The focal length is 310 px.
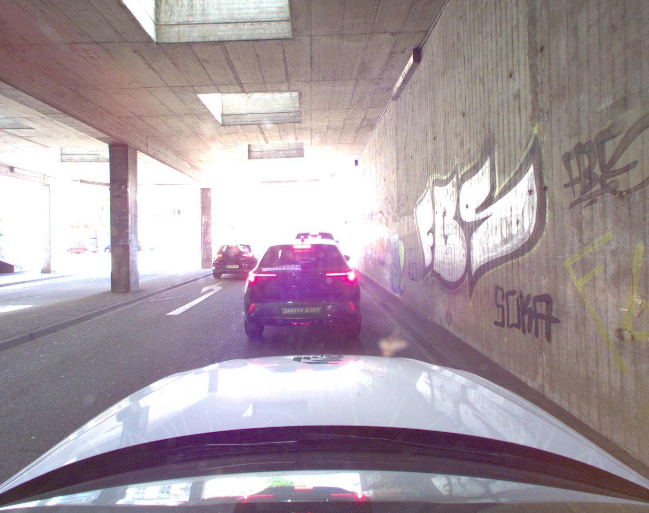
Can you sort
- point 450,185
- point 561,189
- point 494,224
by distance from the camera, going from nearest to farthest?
point 561,189
point 494,224
point 450,185

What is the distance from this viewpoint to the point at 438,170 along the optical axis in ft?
16.3

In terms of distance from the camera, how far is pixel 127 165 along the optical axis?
8179 mm

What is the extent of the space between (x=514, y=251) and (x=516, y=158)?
3.02 ft

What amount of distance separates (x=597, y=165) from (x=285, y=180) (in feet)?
53.2

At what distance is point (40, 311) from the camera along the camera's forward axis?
627cm

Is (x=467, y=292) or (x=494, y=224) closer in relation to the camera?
(x=494, y=224)

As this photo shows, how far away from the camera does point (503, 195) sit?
10.9 feet

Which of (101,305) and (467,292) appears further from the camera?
(101,305)

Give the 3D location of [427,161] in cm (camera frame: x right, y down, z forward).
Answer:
(180, -167, 543)

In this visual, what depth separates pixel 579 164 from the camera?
2391 mm

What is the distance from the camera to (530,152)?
2898 mm

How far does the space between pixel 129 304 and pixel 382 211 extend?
6.93 m

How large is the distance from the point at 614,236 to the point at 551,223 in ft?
1.83

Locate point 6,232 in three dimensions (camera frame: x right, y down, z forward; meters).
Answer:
(-17.59, -1.33, 16.50)

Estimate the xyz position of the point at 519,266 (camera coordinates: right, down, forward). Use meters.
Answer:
(1.92, 0.09, 3.16)

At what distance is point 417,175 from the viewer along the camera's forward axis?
591 cm

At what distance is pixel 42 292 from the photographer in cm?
968

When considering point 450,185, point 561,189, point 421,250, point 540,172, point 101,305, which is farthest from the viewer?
point 101,305

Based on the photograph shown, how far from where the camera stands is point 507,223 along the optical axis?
3328 mm

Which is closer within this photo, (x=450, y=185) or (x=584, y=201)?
(x=584, y=201)

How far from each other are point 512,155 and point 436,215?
6.58ft

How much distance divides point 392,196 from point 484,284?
426 cm
